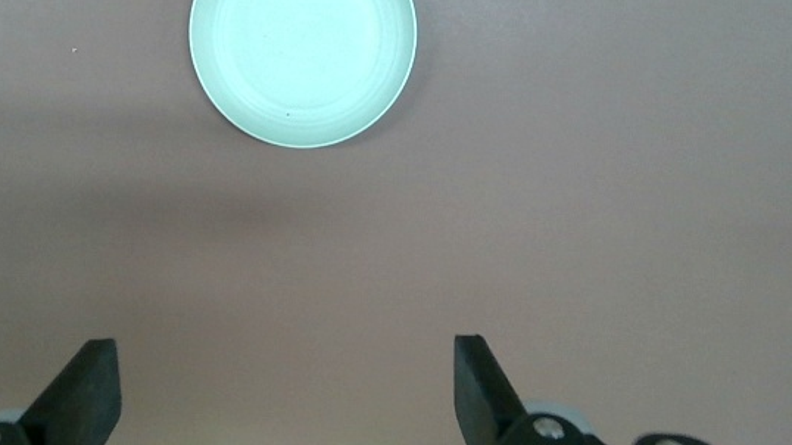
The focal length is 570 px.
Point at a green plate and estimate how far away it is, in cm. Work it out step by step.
Position in the image: (302, 31)
Edges: (189, 32), (417, 32)
Size in the image = 417 - 189 = 228 px
True size: about 22.5 cm
Distance = focal length * true size / size in the image = 570 * 22.5 / 228 = 56.2 cm
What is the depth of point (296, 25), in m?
0.575
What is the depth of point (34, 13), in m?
0.586
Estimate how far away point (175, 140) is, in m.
0.603
